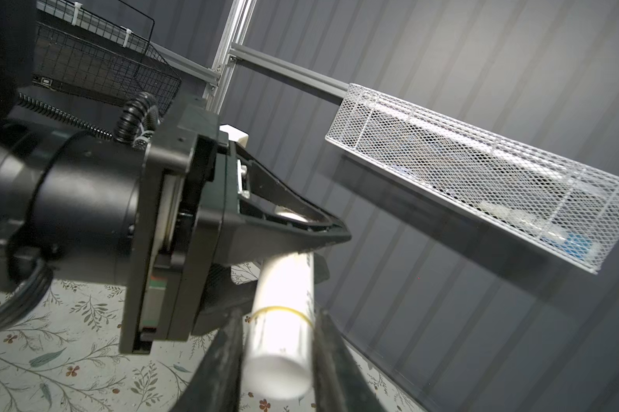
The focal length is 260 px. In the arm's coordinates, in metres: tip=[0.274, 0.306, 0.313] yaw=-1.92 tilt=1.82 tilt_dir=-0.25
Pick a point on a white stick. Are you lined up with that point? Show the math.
White stick: pixel (283, 301)
Spot straight below the gripper: (276, 322)
Gap right in the image ≈ 0.001 m
Gap up in the image ≈ 0.004 m
Image right, in the arm's axes = (cos(yaw), sin(yaw)) = (cos(-1.92), sin(-1.92)) = (-0.342, -0.940)
Image up, in the arm's axes = (-sin(yaw), cos(yaw)) = (0.940, -0.342)
Move = gap right × image right + gap up × image up = 0.001 × (-0.342, -0.940) + 0.004 × (0.940, -0.342) = (0.003, -0.002) m
New position = tip + move = (0.274, 0.306) + (0.003, -0.002) = (0.277, 0.304) m
Length of the move = √(0.003² + (-0.002)²) = 0.004 m
Lined up (within 0.02 m)? 0.004 < 0.02, so yes
